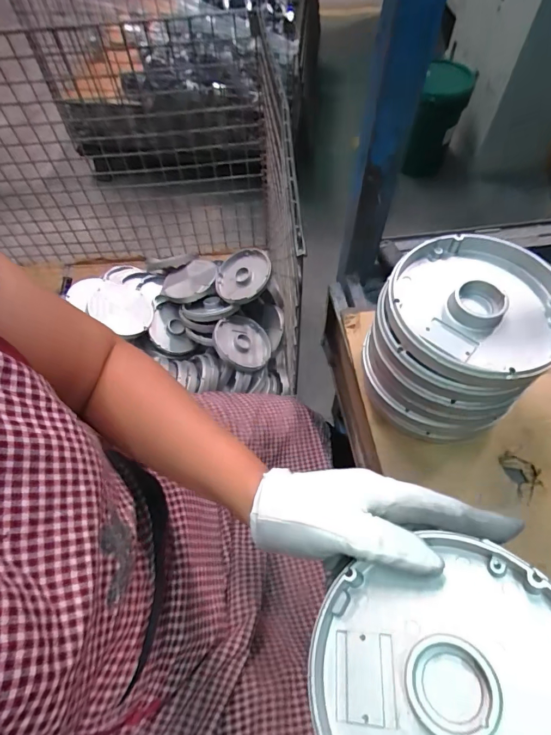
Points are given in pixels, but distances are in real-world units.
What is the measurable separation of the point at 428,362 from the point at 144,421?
22.6 centimetres

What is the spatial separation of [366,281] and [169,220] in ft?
2.837

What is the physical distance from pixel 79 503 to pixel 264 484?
11.2 centimetres

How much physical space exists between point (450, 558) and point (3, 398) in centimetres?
26.6

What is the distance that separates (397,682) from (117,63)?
1879mm

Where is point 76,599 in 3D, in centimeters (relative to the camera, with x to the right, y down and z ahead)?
(-10.4, 12.1, 21.4)

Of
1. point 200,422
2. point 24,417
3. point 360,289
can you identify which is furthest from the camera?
point 360,289

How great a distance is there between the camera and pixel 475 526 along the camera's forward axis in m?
0.227

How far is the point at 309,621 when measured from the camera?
493 millimetres

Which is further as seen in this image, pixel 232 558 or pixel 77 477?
pixel 232 558

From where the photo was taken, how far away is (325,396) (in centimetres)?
128.7

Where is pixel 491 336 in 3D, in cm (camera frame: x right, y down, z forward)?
(17.2, -2.4, 32.4)

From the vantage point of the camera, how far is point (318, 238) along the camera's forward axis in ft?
5.030

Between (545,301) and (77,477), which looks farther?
(545,301)

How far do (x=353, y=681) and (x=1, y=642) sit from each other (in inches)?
6.83

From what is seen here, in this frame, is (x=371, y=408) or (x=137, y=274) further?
(x=137, y=274)

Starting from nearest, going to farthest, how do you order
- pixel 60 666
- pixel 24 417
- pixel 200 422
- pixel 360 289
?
pixel 60 666 < pixel 24 417 < pixel 200 422 < pixel 360 289

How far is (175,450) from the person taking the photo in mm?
317

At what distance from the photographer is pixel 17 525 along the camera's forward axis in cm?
20.7

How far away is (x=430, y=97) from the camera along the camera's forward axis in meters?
1.598

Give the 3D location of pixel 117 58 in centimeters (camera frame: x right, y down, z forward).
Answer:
(-56.0, -109.7, 145.0)

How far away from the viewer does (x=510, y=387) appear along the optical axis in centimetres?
30.4

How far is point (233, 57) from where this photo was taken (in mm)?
1332
